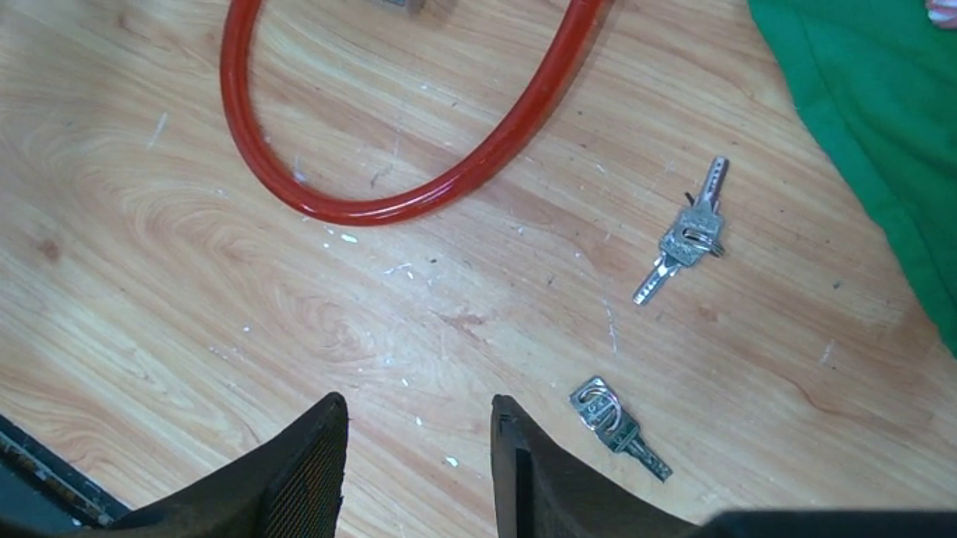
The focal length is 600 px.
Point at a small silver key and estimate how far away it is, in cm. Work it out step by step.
Position in the image: (691, 238)
Endpoints: (672, 225), (719, 256)
Apparent span = √((719 − 672)² + (256 − 225)²) = 56 px
True span ≈ 2.4 cm
Depth = focal length × true span / apparent span = 600 × 2.4 / 56 = 25.7 cm
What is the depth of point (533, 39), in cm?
27.8
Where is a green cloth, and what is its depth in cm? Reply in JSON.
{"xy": [918, 95], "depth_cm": 23.0}
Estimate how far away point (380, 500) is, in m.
0.319
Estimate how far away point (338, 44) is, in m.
0.304
